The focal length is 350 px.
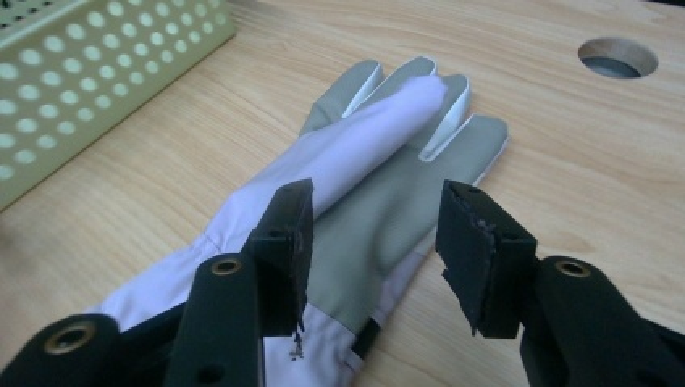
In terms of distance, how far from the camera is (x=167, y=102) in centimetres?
28.0

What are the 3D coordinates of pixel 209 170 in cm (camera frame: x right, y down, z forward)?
(-8.9, -1.5, 23.5)

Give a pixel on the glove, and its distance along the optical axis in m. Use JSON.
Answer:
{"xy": [356, 186], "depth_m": 0.179}

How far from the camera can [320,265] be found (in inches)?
5.99

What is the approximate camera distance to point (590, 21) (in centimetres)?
28.3

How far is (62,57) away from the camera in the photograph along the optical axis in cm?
21.9

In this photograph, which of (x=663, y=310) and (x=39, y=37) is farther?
(x=39, y=37)

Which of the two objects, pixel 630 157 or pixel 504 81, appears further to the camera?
pixel 504 81

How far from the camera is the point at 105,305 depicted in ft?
0.521

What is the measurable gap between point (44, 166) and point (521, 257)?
0.295m

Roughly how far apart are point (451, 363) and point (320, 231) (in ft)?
0.272

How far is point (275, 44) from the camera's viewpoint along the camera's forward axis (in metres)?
0.310

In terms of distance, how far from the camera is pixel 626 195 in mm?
192

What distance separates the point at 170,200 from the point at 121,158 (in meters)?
0.062

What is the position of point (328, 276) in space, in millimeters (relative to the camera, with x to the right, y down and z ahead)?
(-6, 35, 149)

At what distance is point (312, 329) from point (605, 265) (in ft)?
0.483

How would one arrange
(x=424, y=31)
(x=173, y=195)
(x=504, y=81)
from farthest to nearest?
(x=424, y=31) → (x=504, y=81) → (x=173, y=195)

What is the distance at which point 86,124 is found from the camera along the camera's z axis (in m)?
0.249
